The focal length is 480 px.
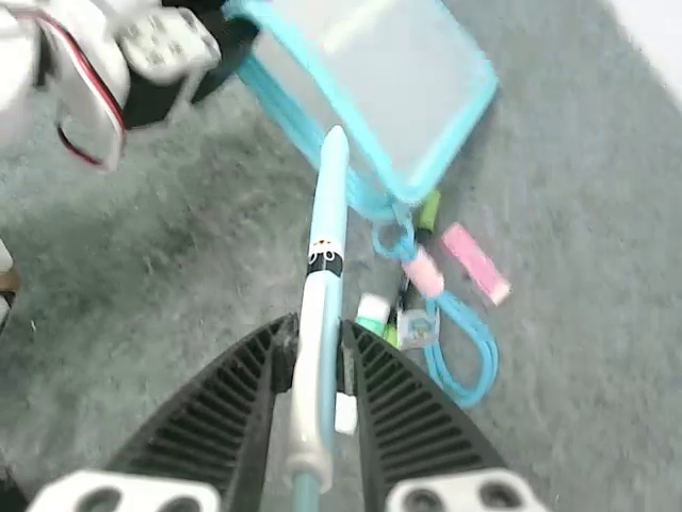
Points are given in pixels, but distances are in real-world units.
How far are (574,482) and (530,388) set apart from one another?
0.067m

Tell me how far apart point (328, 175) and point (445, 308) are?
17.8 centimetres

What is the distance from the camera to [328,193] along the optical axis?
17.7 cm

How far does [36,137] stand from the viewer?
0.295 meters

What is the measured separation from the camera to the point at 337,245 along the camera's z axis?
16.1cm

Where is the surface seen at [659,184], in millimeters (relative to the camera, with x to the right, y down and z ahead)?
(256, -60, 400)

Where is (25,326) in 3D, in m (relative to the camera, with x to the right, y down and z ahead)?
(-0.185, 0.040, 0.273)

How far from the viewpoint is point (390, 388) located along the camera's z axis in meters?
0.108

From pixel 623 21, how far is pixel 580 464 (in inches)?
14.80

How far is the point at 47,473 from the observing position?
0.259 meters

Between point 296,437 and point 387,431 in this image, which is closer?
point 387,431

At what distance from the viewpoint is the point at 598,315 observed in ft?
1.176

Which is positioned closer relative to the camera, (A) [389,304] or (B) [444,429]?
(B) [444,429]

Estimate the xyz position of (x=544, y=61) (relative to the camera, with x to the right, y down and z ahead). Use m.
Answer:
(0.161, -0.163, 0.403)

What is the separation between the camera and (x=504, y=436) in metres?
0.321

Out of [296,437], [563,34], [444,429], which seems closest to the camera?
[444,429]

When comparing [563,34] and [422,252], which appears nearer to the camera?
[422,252]

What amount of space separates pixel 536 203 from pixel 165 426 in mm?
338

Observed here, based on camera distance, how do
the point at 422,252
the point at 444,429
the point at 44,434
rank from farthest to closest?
the point at 422,252, the point at 44,434, the point at 444,429

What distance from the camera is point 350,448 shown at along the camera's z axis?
294mm

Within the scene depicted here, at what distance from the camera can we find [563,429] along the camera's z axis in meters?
0.332

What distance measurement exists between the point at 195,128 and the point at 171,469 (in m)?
0.275

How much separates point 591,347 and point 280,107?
10.82 inches
